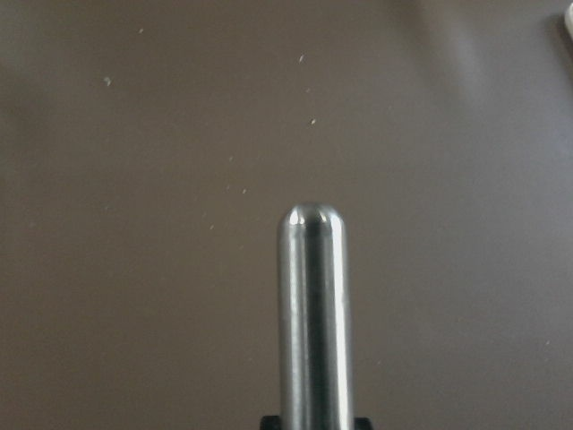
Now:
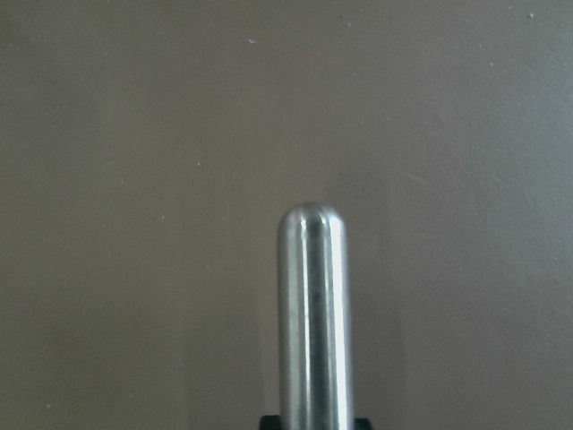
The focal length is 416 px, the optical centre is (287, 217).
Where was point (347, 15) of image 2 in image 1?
[113, 194]
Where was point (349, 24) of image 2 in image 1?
[114, 200]
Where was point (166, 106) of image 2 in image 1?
out of view
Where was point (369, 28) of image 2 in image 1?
[129, 202]
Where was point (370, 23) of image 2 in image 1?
[130, 199]
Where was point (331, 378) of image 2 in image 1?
moved
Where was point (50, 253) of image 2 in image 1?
out of view
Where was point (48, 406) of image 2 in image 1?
out of view
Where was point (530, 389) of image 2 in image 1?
out of view
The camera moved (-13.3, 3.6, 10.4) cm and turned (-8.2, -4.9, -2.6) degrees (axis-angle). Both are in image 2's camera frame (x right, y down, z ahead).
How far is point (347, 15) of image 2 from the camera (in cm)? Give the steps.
Match in image 1: (113, 194)
Lens distortion: small
Without the rotation = (113, 194) rotated by (8.2, 4.9, 2.6) degrees = (153, 128)
Disparity in x = 153 - 347 = -194 px
Pixels from centre = 153 - 287 = -134 px
Depth = (focal length × move right - pixels from centre × move ahead) / disparity = (416 × (-13.3) - (-134) × 10.4) / (-194) = (-5532.8 - (-1393.6)) / (-194) = -4139.2 / (-194) = 21.3 cm
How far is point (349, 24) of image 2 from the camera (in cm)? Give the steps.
Match in image 1: (114, 200)
Lens distortion: small
Without the rotation = (114, 200) rotated by (8.2, 4.9, 2.6) degrees = (154, 134)
Disparity in x = 154 - 349 = -195 px
Pixels from centre = 154 - 287 = -133 px
Depth = (focal length × move right - pixels from centre × move ahead) / disparity = (416 × (-13.3) - (-133) × 10.4) / (-195) = (-5532.8 - (-1383.2)) / (-195) = -4149.6 / (-195) = 21.3 cm
